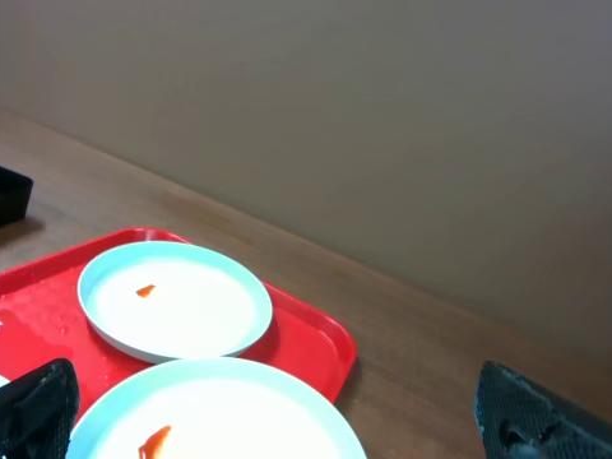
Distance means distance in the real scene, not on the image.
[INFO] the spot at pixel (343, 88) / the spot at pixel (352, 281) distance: 27.1 cm
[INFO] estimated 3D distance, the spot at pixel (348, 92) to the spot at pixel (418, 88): 9.4 cm
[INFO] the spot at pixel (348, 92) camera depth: 58.7 cm
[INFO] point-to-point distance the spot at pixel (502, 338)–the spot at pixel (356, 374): 27.3 cm
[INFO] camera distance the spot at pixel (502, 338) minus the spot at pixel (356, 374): 16.8 cm
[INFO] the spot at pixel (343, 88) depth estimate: 58.7 cm
